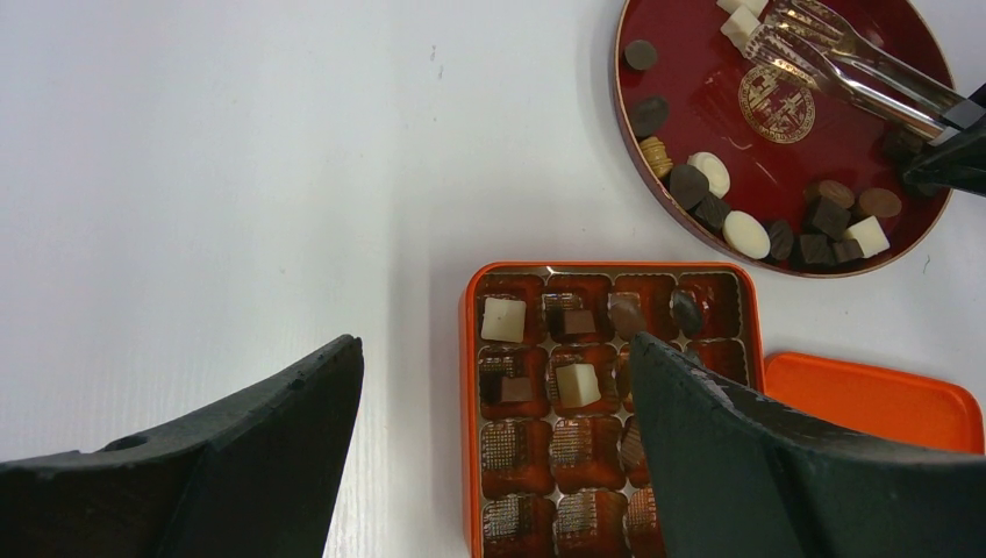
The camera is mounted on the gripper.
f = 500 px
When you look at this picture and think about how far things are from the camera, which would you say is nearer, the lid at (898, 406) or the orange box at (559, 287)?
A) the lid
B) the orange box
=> B
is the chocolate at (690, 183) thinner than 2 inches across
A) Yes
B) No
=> A
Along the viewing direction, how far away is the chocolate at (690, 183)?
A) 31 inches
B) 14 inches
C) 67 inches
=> B
